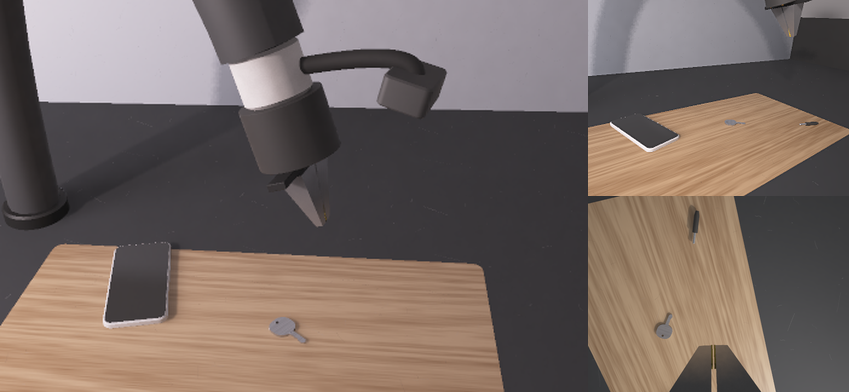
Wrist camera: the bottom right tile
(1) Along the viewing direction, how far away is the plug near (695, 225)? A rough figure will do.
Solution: 0.29 metres.
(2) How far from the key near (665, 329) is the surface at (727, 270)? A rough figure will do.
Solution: 0.16 metres.
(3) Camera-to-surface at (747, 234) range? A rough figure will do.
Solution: 0.32 metres.
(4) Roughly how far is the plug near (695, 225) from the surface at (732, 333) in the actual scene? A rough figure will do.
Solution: 0.21 metres.
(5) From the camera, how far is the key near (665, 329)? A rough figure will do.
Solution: 0.33 metres.
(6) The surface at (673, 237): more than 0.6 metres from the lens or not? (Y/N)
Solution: N.
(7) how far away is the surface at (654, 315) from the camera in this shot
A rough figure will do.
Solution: 0.33 metres.
